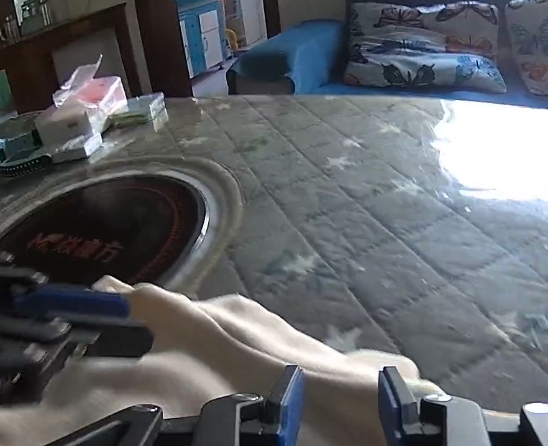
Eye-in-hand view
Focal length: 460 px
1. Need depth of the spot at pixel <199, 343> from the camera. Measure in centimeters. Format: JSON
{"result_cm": 19.3}
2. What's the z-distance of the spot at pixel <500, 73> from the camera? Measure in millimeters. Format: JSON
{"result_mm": 1613}
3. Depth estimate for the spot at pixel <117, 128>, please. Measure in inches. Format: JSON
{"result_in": 23.7}
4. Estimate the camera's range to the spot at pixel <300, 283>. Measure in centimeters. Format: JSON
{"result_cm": 27.4}
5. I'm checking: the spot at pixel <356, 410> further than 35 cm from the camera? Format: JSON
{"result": false}
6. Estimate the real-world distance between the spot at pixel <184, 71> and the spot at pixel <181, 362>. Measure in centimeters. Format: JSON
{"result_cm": 281.5}
